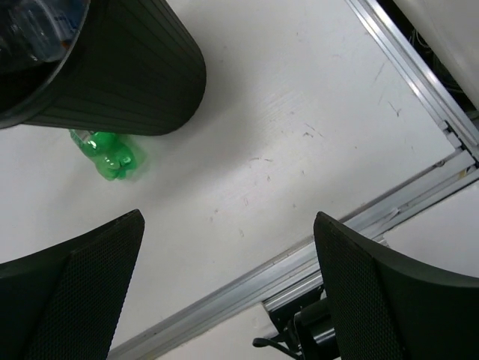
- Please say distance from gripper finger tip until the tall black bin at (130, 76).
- Approximately 20.4 centimetres.
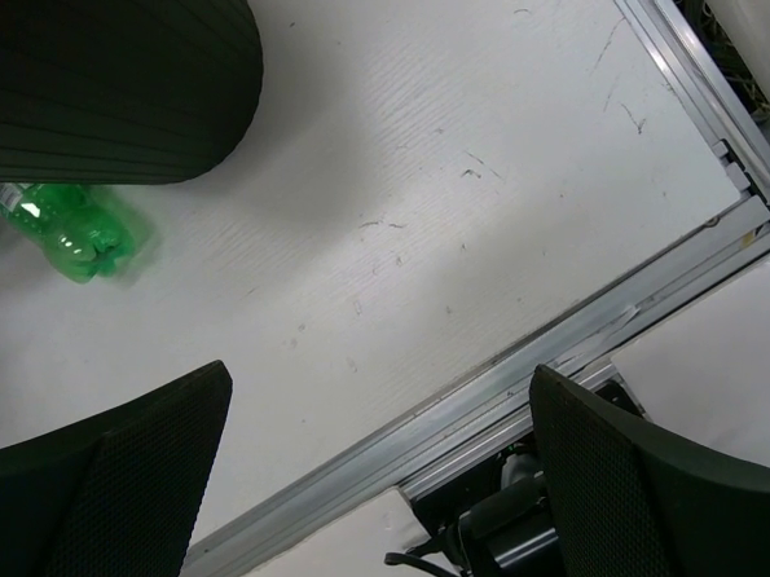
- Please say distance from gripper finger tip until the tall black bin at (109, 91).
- Approximately 20.3 centimetres.
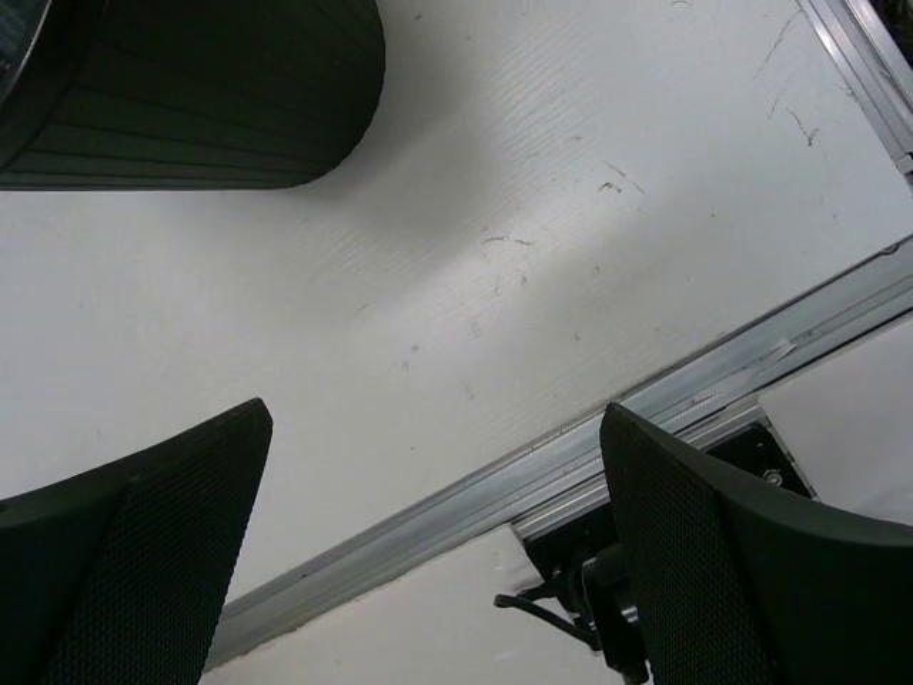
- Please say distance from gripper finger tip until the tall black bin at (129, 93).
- Approximately 15.6 centimetres.
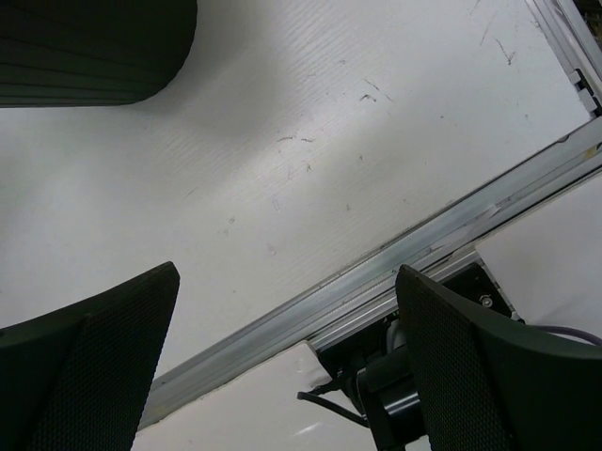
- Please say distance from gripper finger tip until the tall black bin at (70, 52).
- Approximately 19.2 centimetres.
